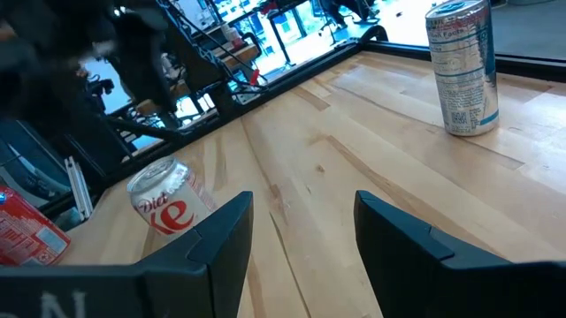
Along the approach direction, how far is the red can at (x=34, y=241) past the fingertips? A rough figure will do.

0.21 m.

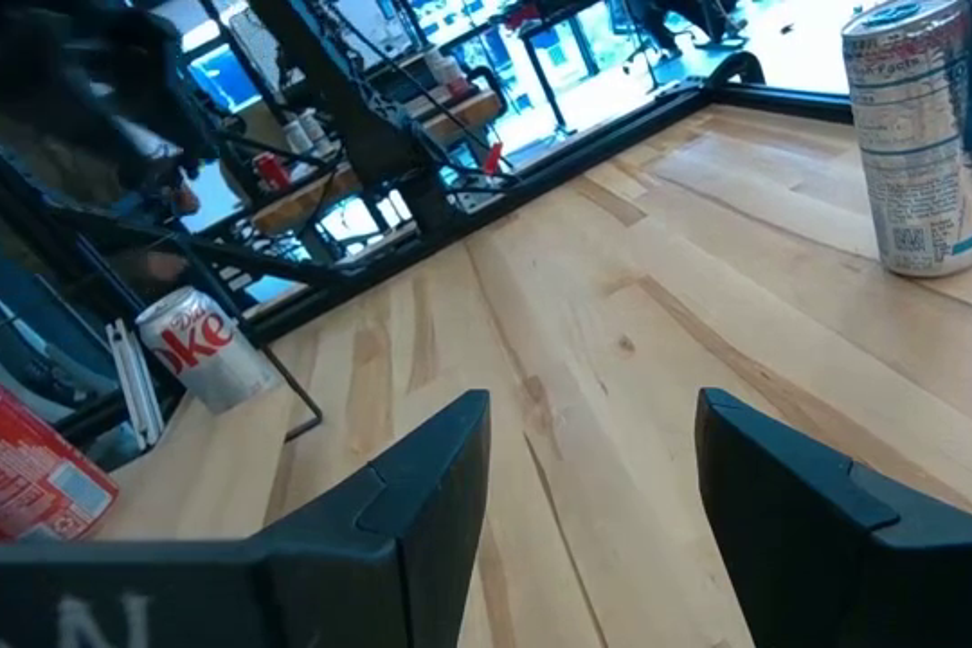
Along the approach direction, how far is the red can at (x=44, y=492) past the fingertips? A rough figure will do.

0.21 m.

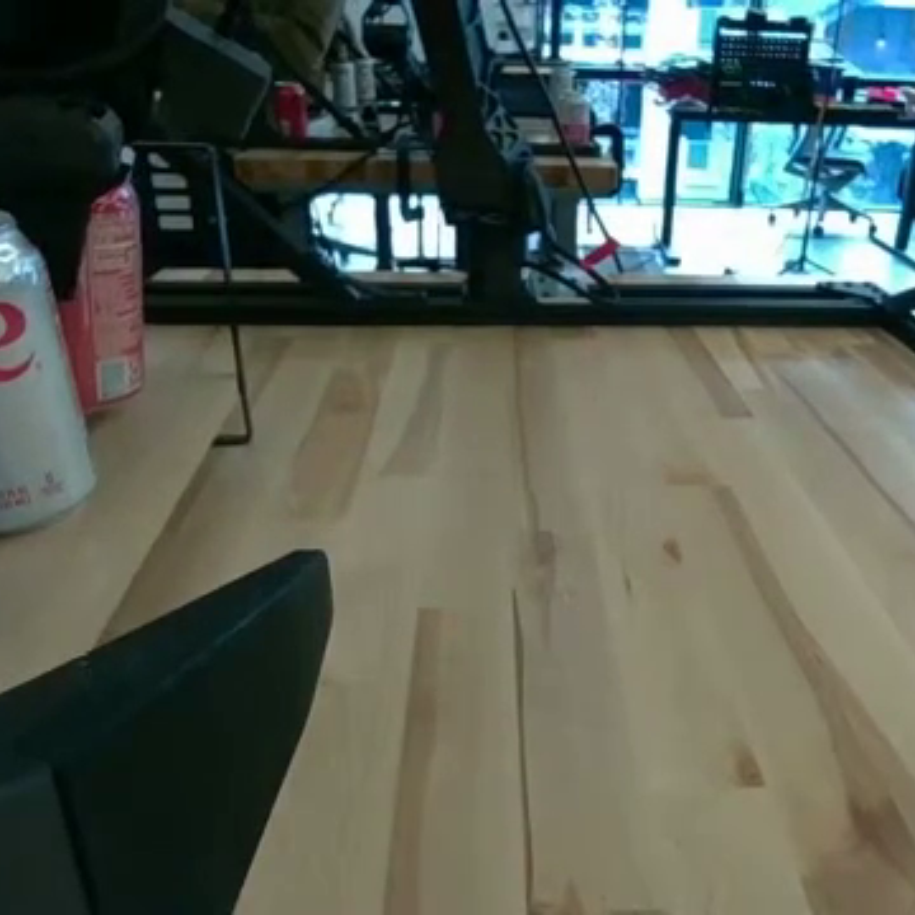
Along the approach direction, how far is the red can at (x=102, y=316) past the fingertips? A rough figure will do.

0.30 m.

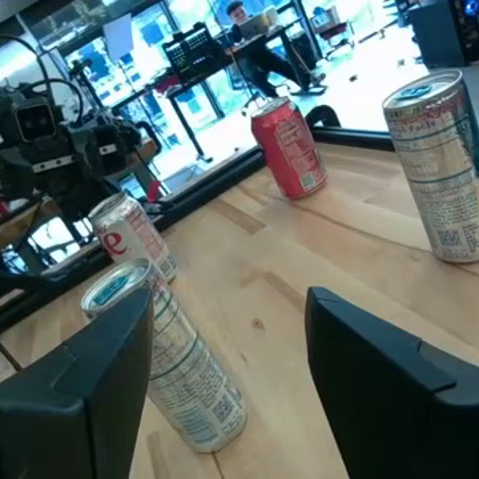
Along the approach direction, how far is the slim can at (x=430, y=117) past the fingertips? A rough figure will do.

0.20 m.

